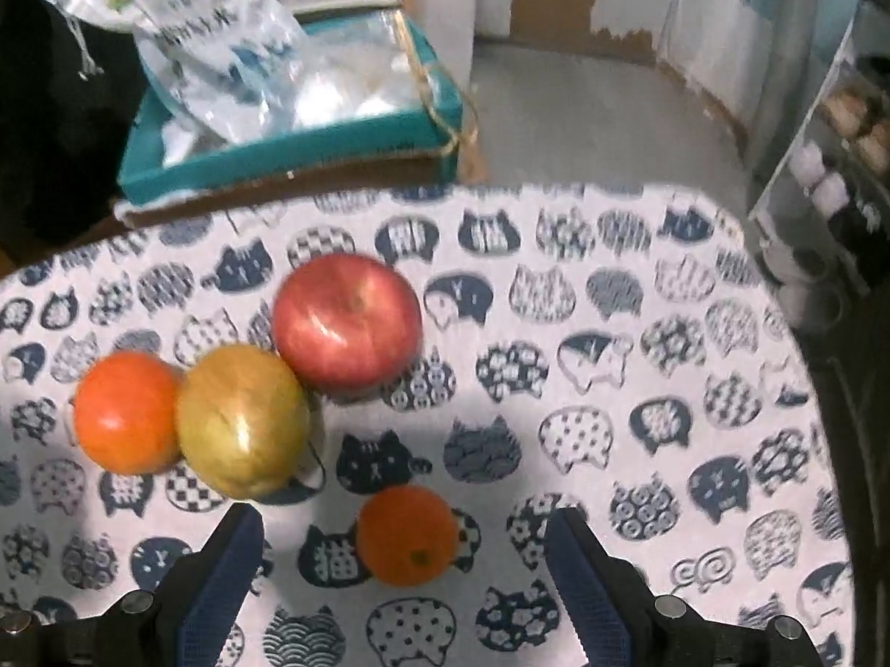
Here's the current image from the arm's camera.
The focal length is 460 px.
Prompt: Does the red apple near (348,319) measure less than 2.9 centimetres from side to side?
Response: No

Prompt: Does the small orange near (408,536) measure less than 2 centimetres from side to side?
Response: No

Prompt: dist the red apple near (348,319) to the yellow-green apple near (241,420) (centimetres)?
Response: 6.3 centimetres

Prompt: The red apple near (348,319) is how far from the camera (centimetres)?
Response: 19.5 centimetres

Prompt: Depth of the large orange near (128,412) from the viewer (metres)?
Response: 0.189 metres

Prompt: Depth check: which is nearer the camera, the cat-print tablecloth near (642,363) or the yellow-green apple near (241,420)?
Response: The yellow-green apple

